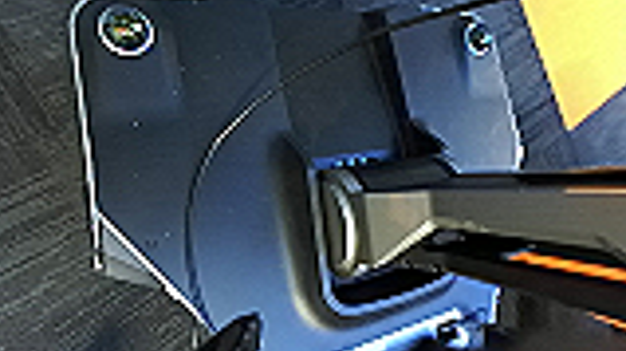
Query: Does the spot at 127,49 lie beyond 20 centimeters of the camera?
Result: yep
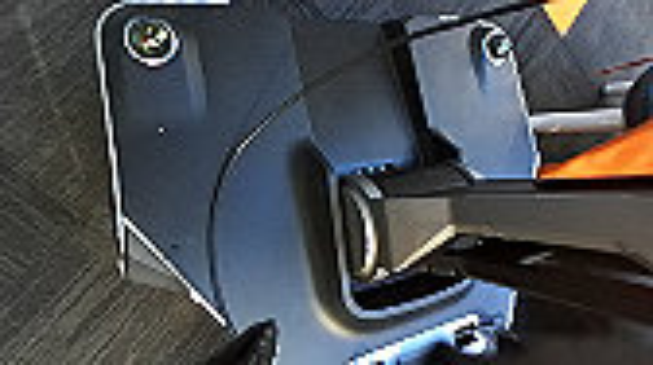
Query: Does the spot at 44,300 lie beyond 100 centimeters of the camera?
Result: nope
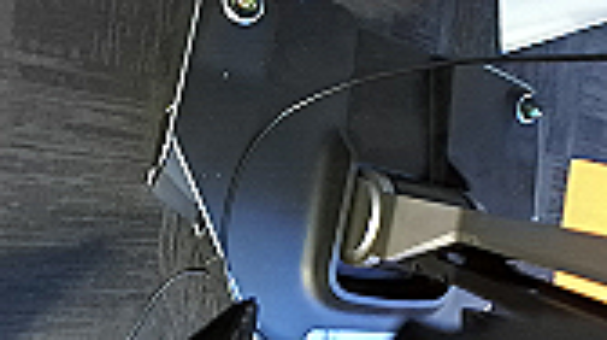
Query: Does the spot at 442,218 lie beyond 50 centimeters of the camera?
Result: nope
